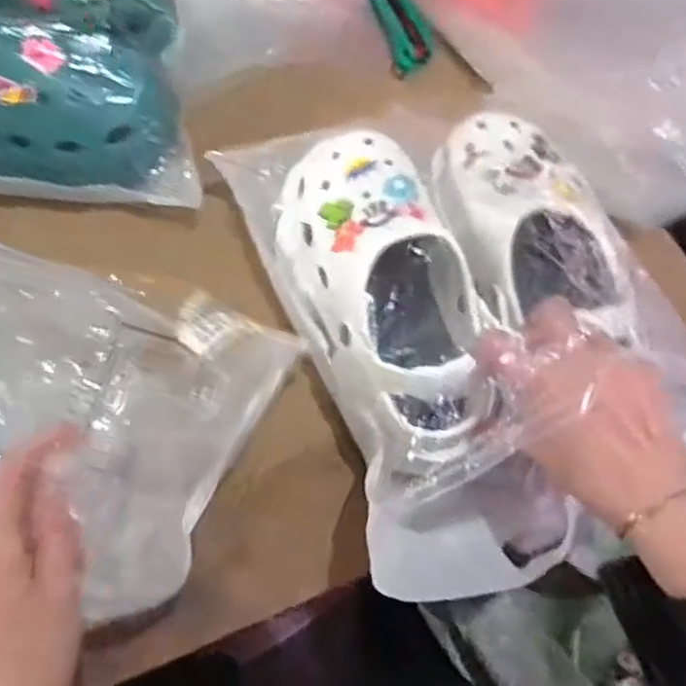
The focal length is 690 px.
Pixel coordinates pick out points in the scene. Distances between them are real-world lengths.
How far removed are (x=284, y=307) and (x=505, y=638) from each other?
0.301 meters

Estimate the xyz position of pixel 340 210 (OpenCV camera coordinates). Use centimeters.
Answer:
(-0.4, -9.1, 49.1)

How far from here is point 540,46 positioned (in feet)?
2.341

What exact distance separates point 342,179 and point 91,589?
0.318 meters

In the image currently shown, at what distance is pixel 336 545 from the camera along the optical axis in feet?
1.548

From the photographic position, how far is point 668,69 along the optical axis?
2.150 feet

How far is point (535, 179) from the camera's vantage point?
1.653ft

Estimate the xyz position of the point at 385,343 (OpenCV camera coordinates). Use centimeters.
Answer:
(2.5, 0.2, 43.0)

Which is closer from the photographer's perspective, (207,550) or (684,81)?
(207,550)

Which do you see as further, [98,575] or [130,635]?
[130,635]

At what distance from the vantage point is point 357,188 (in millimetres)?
496

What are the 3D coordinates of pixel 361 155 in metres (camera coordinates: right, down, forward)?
(0.011, -0.134, 0.510)

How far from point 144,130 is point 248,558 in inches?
13.26

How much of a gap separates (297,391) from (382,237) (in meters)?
0.124

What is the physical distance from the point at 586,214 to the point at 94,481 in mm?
365

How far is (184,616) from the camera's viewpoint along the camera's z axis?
0.451 meters

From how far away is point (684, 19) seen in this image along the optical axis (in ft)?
2.131

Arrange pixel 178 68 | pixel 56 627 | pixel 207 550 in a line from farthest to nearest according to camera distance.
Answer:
pixel 178 68 > pixel 207 550 > pixel 56 627

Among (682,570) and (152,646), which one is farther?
(152,646)

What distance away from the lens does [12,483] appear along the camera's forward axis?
0.327 m

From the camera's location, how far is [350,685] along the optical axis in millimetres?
536

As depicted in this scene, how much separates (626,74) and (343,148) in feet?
1.083

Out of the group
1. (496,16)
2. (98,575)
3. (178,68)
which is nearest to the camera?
(98,575)
